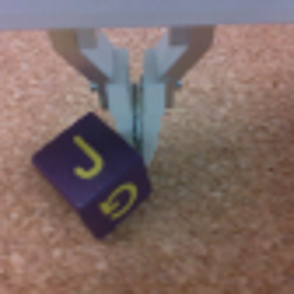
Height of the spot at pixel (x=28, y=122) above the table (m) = 0.000
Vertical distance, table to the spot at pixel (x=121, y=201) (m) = 0.021
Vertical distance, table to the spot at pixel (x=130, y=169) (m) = 0.038
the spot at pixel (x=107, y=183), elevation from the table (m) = 0.038
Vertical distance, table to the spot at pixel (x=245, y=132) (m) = 0.000
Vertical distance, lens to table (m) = 0.158
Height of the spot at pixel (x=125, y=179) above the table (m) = 0.034
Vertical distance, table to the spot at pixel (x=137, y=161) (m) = 0.039
